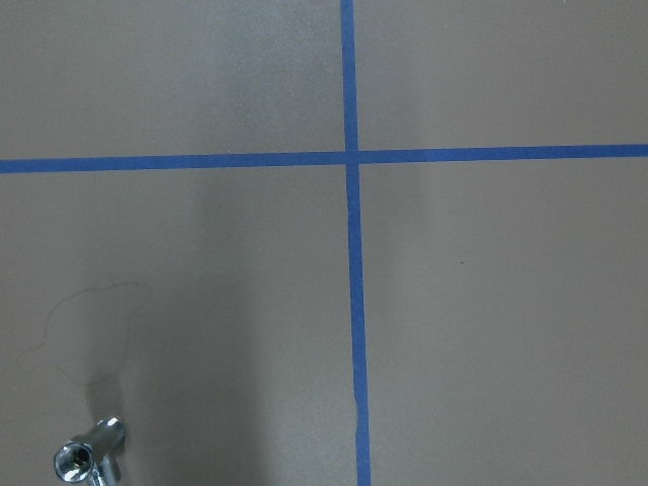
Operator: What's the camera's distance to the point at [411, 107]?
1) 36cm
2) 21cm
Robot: 1
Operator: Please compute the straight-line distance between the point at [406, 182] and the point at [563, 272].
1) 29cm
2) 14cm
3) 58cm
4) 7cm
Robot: 2
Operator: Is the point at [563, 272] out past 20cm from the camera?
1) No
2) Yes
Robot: 2
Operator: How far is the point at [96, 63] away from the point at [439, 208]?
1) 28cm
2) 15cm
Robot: 1
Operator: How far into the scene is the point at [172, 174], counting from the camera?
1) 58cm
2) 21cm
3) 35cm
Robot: 3
